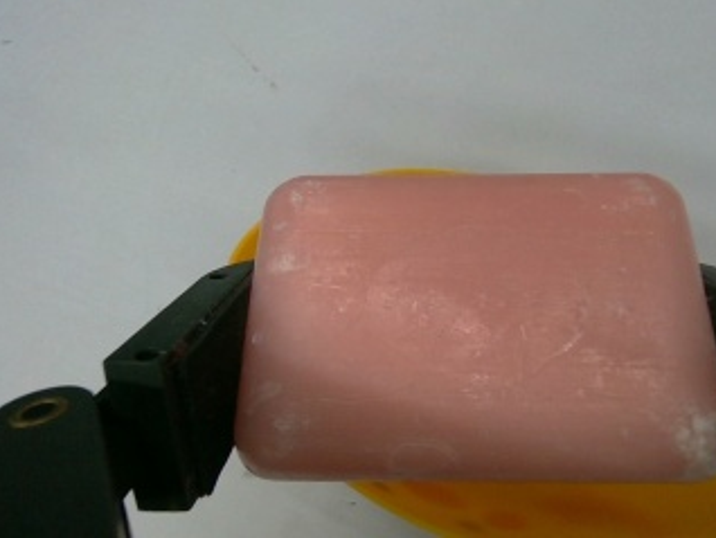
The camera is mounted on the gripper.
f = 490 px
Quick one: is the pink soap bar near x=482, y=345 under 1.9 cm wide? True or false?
False.
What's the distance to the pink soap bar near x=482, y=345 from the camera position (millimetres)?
Roughly 71 mm.
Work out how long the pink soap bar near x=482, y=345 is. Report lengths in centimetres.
Roughly 7.0 cm.
